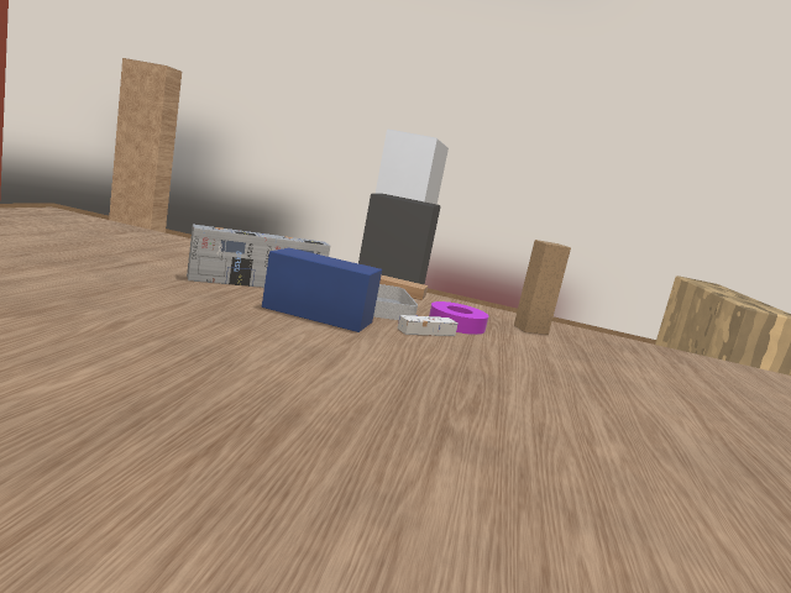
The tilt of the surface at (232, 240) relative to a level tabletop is 89°.
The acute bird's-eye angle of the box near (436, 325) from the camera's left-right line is 28°.
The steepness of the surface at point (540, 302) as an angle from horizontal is 90°.
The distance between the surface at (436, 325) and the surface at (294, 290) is 15.5 centimetres.
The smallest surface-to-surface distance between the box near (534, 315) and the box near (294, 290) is 21.1 centimetres.
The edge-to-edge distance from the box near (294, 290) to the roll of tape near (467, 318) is 8.4 centimetres.
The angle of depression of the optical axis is 12°.
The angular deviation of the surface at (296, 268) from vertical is 0°.
